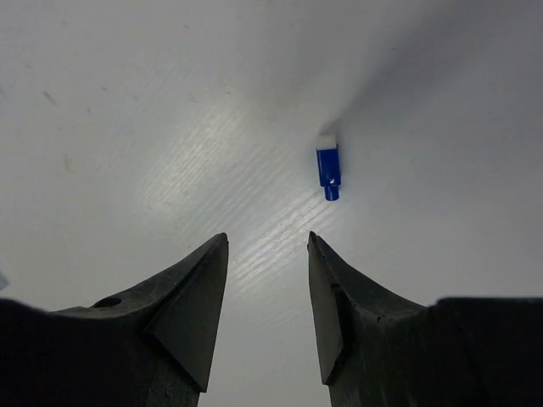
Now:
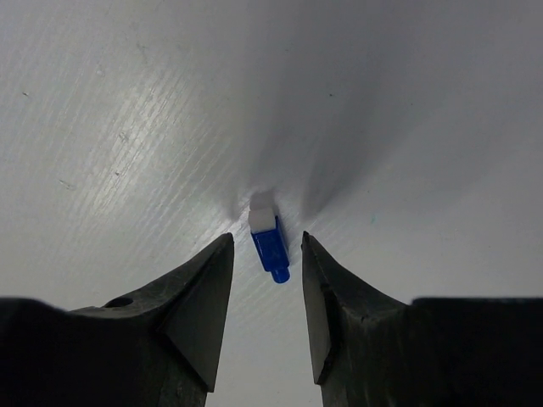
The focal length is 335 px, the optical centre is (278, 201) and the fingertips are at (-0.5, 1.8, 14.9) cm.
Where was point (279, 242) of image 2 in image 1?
[337, 162]
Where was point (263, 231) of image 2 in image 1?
[325, 149]
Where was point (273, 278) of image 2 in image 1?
[325, 195]
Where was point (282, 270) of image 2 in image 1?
[334, 187]
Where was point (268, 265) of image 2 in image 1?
[324, 181]
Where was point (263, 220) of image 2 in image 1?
[326, 142]
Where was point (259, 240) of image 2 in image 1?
[321, 156]
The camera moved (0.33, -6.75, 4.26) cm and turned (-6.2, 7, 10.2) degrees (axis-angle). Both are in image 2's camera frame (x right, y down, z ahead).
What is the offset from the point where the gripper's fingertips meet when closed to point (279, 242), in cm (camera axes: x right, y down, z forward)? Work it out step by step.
In image 1: (337, 162)
Lens distortion: small
Without the rotation = (337, 162) rotated by (6.2, -7, -10.2) degrees = (285, 119)
Disparity in y = 119 - 242 = -123 px
Pixels from centre = 119 - 201 = -82 px
Depth = (focal length * move down - pixels from centre * move ahead) / disparity = (335 * (-6.75) - (-82) * 4.26) / (-123) = (-2261.25 - (-349.32)) / (-123) = -1911.93 / (-123) = 15.5 cm
Right of the camera = (x - centre x) * depth / focal length = (279 - 278) * 15.5 / 335 = 0.0 cm
Down from the camera = (y - centre y) * depth / focal length = (242 - 201) * 15.5 / 335 = 1.9 cm
Offset = (right, down, depth) - fingertips = (0.0, 1.9, 15.5) - (-0.5, 1.8, 14.9) = (0.5, 0.1, 0.6) cm
Would the fingertips close on that exact spot? yes
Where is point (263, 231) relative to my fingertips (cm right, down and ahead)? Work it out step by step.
In image 1: (325, 149)
Lens distortion: small
Without the rotation = (325, 149) rotated by (6.2, -7, -10.2) degrees = (271, 108)
Disparity in y = 108 - 231 = -123 px
Pixels from centre = 108 - 201 = -93 px
Depth = (focal length * move down - pixels from centre * move ahead) / disparity = (335 * (-6.75) - (-93) * 4.26) / (-123) = (-2261.25 - (-396.18)) / (-123) = -1865.07 / (-123) = 15.2 cm
Right of the camera = (x - centre x) * depth / focal length = (263 - 278) * 15.2 / 335 = -0.7 cm
Down from the camera = (y - centre y) * depth / focal length = (231 - 201) * 15.2 / 335 = 1.4 cm
Offset = (right, down, depth) - fingertips = (-0.7, 1.4, 15.2) - (-0.5, 1.8, 14.9) = (-0.2, -0.4, 0.3) cm
Would the fingertips close on that exact spot? maybe
